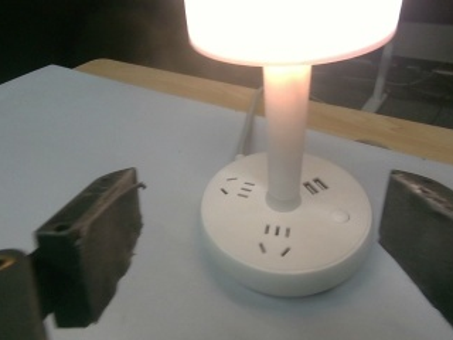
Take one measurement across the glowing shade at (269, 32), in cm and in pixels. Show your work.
Physical size ≈ 8.2 cm
Opposite edges: (188, 32), (392, 32)
Size in the image = 392 − 188 = 204 px
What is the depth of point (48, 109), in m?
0.410
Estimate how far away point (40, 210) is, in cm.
26.6
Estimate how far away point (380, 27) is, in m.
0.115
